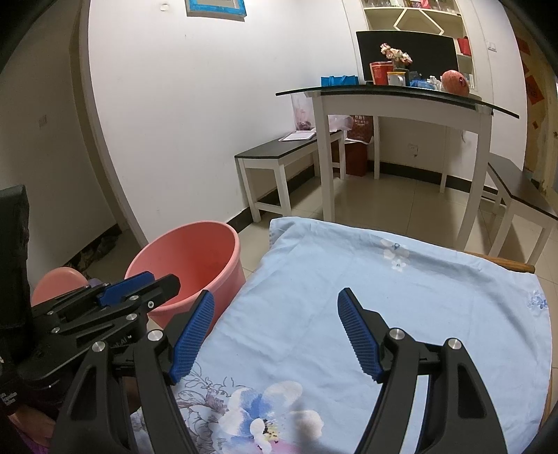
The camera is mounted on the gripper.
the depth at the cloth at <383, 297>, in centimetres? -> 24.9 cm.
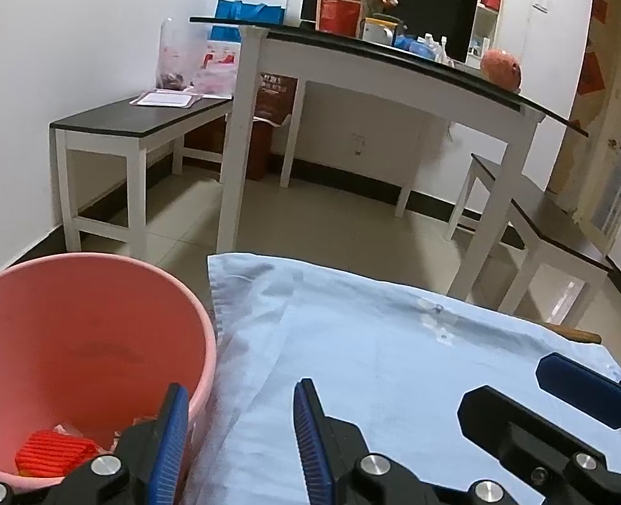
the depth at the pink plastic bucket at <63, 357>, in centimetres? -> 32.7 cm.
